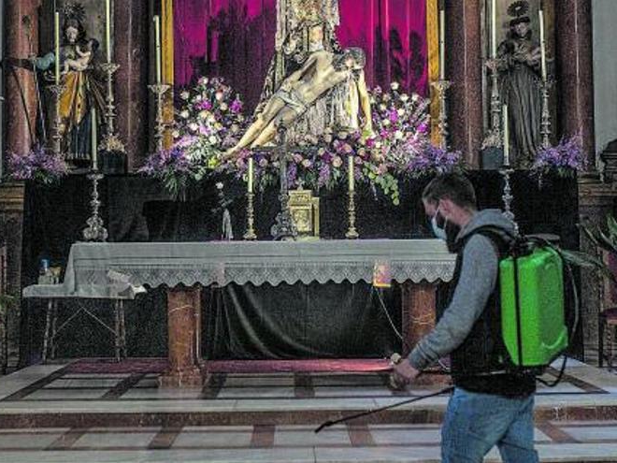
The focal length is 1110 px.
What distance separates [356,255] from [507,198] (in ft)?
5.92

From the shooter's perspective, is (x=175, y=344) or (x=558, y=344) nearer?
(x=558, y=344)

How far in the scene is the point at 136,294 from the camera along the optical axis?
998 cm

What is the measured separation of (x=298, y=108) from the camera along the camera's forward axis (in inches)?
417

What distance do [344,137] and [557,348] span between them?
6641 mm

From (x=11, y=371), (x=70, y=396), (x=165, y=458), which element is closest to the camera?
(x=165, y=458)

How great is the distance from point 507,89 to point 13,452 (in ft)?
22.9

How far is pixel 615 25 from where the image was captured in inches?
489

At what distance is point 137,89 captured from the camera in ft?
37.5

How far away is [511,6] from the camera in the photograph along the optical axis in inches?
468

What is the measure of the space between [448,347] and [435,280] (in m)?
4.49

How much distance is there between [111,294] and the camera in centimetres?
802

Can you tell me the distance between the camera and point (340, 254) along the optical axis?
802 centimetres

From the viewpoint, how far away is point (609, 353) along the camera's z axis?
31.3 ft

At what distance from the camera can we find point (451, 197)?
386 cm

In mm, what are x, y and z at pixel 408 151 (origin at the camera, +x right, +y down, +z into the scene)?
(922, -745, 10271)

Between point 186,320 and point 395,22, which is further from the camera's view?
point 395,22

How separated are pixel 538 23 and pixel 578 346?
3814 mm

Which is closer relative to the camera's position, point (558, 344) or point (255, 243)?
point (558, 344)

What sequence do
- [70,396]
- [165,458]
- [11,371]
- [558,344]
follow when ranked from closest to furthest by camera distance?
[558,344]
[165,458]
[70,396]
[11,371]

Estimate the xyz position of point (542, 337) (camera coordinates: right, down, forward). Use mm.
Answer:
(774, 349, 3662)

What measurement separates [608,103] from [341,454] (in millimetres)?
7548

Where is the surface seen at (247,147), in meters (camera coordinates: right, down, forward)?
(-0.57, -0.79, 10.40)
